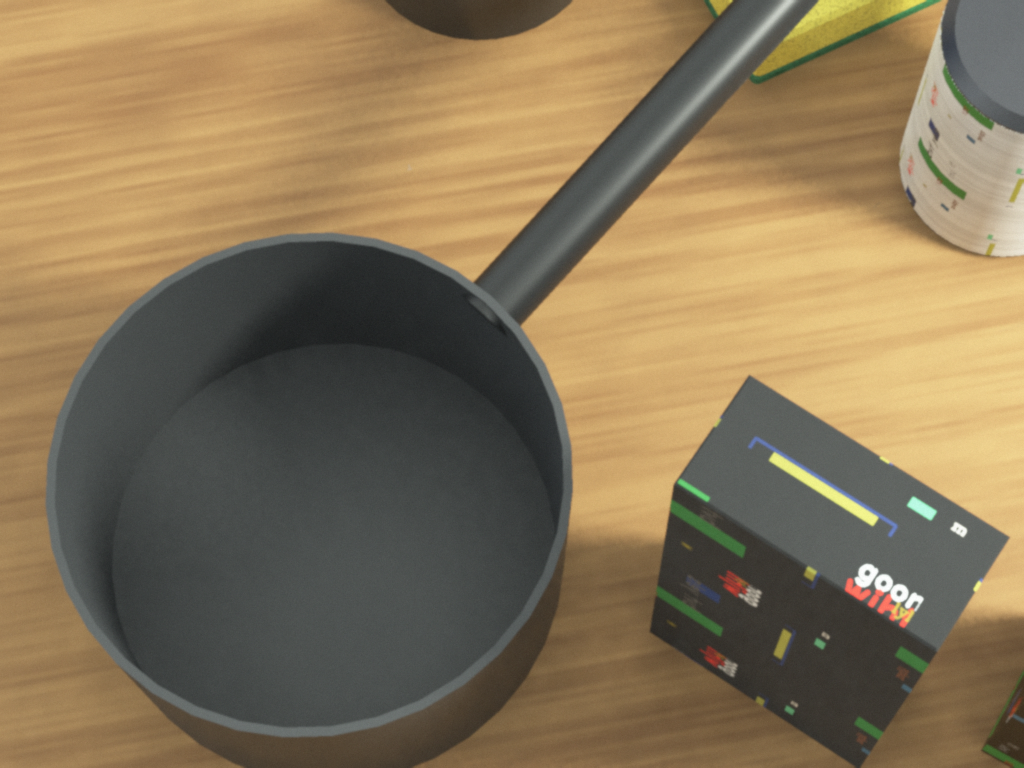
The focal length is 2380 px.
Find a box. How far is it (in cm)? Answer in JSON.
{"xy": [813, 570], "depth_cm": 66.5}
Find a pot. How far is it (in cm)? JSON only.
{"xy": [349, 465], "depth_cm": 86.1}
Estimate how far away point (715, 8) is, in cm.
91.5
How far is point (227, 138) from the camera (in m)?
0.910
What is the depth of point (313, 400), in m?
0.869
